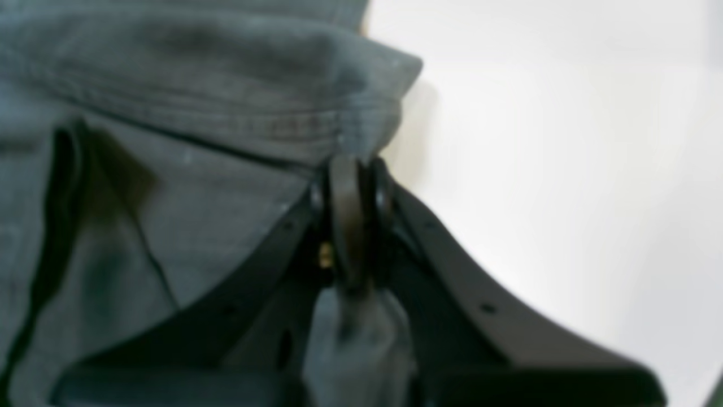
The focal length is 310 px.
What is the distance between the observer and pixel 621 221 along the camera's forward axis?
0.124 metres

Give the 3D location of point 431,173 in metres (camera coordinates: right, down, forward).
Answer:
(0.026, -0.012, 0.119)

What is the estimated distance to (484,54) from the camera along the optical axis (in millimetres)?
114

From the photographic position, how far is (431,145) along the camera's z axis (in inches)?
4.62

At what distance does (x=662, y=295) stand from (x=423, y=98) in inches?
5.15

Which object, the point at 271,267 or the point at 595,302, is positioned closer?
the point at 271,267

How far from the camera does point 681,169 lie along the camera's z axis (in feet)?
0.402

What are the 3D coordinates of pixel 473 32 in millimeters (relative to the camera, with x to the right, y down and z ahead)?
(41, -63, 113)

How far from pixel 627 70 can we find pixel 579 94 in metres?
0.021

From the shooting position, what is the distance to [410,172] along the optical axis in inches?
4.64

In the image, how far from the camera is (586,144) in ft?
0.393

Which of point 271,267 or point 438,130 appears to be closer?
point 271,267

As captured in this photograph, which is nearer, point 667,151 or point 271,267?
point 271,267

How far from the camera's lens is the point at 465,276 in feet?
0.215

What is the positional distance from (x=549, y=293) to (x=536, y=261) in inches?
0.59

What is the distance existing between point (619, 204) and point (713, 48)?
70 mm

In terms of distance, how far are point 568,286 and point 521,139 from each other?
0.064m

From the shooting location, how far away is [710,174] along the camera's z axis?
12.3 cm

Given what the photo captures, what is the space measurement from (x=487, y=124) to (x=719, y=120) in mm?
95

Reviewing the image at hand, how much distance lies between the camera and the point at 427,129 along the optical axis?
11.6 centimetres

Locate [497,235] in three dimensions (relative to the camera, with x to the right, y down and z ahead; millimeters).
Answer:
(53, 12, 123)
